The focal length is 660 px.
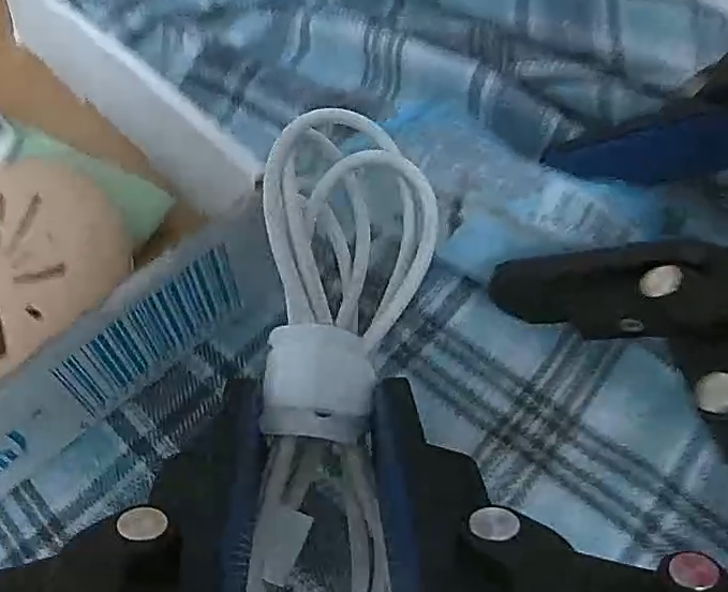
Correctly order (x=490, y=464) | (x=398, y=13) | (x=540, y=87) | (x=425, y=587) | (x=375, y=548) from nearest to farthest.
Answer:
(x=425, y=587) → (x=375, y=548) → (x=490, y=464) → (x=540, y=87) → (x=398, y=13)

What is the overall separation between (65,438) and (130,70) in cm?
10.3

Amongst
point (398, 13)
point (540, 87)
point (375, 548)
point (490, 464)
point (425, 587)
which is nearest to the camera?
point (425, 587)

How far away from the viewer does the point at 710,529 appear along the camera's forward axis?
133mm

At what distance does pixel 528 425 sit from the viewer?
0.500ft

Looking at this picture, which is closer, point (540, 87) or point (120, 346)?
point (120, 346)

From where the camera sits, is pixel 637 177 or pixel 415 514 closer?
pixel 415 514

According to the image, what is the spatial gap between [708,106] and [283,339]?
0.11 metres

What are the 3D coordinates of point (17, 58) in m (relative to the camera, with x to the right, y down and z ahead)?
(-0.147, -0.099, 0.239)

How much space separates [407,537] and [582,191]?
10.1 centimetres

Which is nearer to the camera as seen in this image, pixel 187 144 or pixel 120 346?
pixel 120 346

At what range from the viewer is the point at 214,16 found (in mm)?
244

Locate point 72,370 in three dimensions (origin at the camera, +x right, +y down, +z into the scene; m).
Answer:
(-0.063, 0.017, 0.134)

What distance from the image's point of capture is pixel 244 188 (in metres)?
0.15

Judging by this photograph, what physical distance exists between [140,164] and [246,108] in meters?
0.04

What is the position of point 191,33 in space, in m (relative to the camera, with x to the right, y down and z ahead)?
(-0.066, -0.101, 0.235)

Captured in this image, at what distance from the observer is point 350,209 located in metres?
0.14

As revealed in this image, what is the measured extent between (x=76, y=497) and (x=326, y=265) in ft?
0.28

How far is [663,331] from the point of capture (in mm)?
111

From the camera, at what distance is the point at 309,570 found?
0.14m

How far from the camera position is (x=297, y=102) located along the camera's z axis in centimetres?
21.3

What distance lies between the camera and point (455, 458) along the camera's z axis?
0.10m
